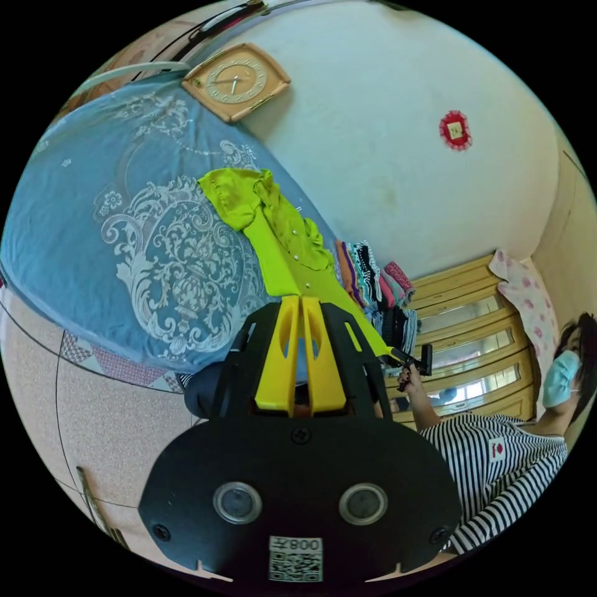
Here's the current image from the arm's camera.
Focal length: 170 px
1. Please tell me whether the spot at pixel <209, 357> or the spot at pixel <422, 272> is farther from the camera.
The spot at pixel <422, 272>.
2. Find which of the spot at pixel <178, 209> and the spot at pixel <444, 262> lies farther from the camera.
The spot at pixel <444, 262>.
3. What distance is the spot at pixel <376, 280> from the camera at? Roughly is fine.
About 1.2 m.
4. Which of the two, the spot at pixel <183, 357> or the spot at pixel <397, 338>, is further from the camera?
The spot at pixel <397, 338>.
